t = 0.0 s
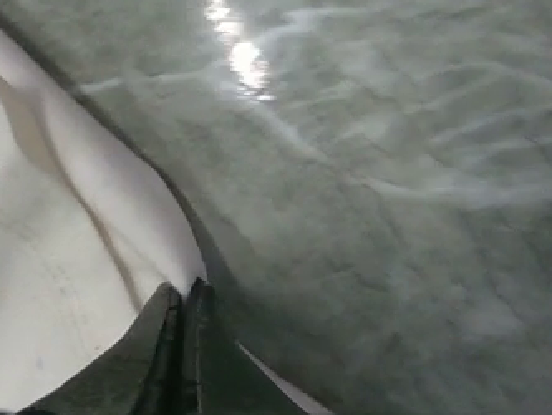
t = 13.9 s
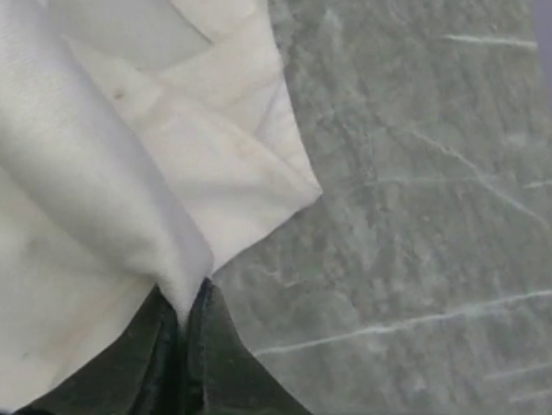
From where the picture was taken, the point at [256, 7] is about 29.8 cm away.
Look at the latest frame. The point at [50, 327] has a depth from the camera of 17.6 cm.
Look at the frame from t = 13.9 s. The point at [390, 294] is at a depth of 34.6 cm.
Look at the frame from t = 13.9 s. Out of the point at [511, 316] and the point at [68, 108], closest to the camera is the point at [68, 108].
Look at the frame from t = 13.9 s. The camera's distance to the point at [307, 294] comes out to 32.2 cm.
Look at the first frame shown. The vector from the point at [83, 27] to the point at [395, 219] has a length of 8.0 cm.
